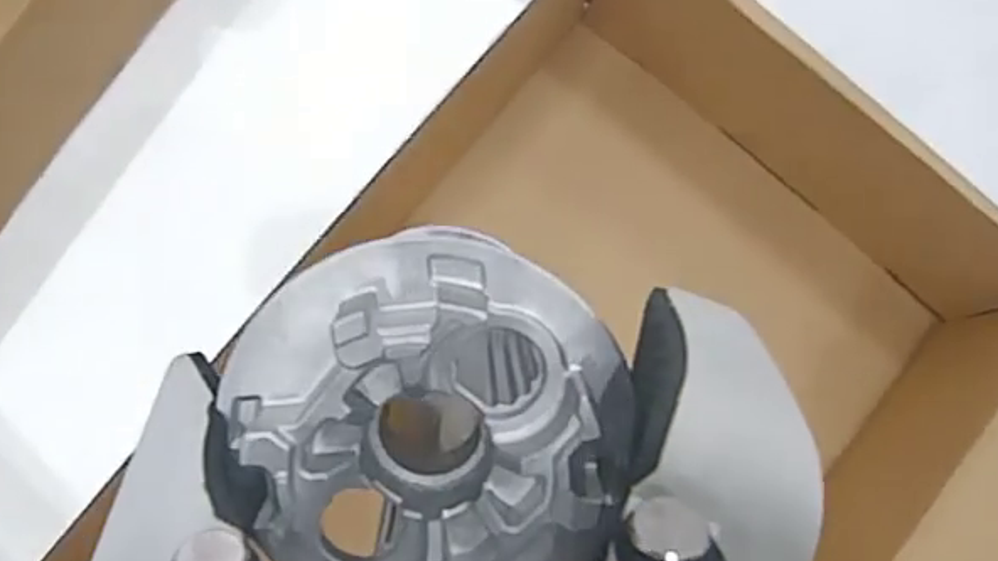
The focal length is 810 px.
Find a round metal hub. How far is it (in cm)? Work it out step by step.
Location: (423, 373)
Edge pixels: (266, 480), (628, 377)
Span in the image = √((628 - 266)² + (480 - 377)²) = 376 px
Physical span ≈ 5.0 cm
Distance from the camera = focal length × physical span / span in the image = 810 × 5.0 / 376 = 10.8 cm
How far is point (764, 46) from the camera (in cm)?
28.9
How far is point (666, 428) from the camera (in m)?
0.10
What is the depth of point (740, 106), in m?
0.33
